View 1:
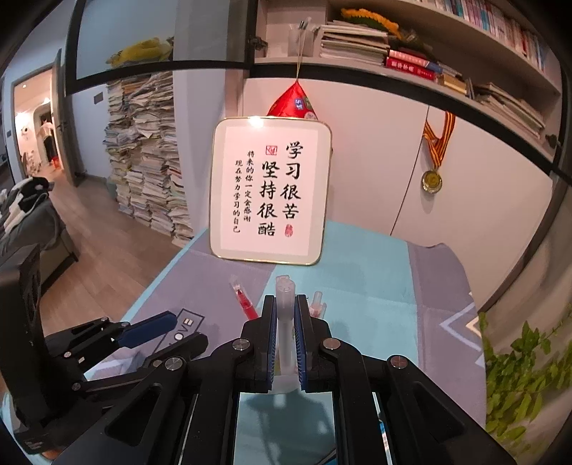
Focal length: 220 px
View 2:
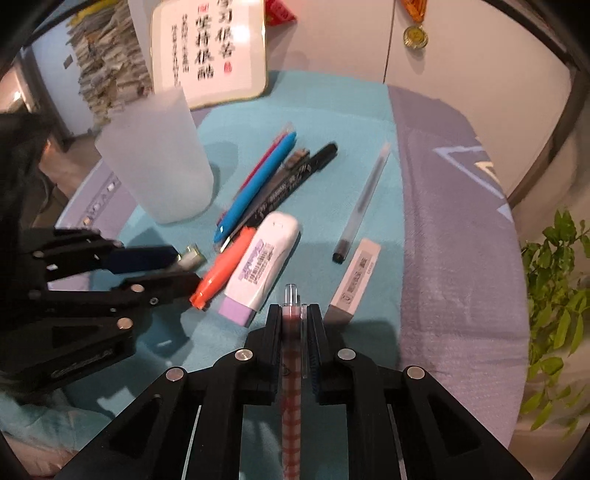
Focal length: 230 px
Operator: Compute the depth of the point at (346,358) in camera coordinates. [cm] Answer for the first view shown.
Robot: 6.9
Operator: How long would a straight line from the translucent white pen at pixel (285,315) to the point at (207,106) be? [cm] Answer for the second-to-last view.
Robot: 66.5
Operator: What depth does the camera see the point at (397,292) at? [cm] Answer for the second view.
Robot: 14.2
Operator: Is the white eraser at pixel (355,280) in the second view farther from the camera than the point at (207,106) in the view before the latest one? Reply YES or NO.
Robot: NO.
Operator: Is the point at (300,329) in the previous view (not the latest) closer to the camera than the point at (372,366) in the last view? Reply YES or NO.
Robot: NO.
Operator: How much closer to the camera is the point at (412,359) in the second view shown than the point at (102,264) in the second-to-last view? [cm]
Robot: 86.4
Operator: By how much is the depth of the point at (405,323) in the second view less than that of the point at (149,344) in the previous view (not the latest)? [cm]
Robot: 10.8
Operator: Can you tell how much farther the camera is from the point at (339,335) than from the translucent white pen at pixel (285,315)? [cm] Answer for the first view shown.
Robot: 16.3
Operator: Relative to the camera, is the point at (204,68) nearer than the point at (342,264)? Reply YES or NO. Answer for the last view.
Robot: NO.
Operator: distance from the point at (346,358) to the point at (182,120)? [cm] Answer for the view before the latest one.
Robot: 79.3
